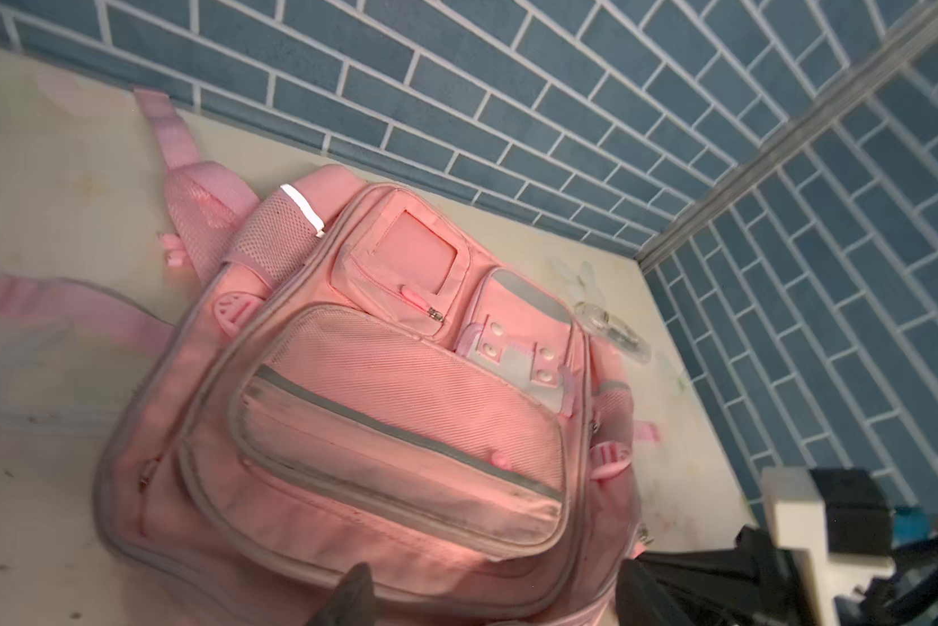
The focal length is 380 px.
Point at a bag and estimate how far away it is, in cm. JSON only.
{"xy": [380, 406], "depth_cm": 27.2}
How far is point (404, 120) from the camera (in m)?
0.461
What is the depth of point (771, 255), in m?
0.650
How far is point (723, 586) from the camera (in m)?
0.232
